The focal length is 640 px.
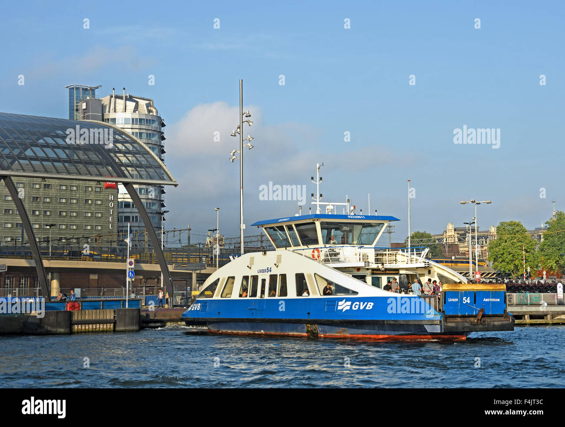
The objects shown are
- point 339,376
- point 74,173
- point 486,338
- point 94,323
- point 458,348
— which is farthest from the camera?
point 74,173

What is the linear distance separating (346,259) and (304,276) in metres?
3.01

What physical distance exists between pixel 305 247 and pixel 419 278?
6342 mm

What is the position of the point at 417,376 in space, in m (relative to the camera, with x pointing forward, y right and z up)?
(20.16, 4.27, -5.15)

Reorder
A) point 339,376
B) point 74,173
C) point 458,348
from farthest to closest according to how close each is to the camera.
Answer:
point 74,173 > point 458,348 > point 339,376

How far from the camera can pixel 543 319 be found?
149 ft

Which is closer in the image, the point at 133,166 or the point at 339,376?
the point at 339,376

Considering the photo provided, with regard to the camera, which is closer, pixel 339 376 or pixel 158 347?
pixel 339 376

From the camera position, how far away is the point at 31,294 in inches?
2072

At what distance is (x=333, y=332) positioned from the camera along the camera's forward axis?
30.6 meters

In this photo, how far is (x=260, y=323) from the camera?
111 ft

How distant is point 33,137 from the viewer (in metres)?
51.0

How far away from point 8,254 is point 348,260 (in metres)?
52.9

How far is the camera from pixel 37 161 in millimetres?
46812

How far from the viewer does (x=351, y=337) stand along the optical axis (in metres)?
30.0

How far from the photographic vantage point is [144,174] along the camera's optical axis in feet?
168

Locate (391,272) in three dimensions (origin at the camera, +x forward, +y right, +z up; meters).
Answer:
(33.34, 5.68, -3.06)

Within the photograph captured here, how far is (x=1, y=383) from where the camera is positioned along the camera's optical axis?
19.4 meters

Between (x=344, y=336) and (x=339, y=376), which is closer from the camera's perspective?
(x=339, y=376)

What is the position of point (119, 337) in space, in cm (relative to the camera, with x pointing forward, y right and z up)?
(3550, -904, -688)

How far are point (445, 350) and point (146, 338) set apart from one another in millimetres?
16482

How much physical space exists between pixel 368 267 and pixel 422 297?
510cm

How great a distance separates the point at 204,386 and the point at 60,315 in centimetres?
2146
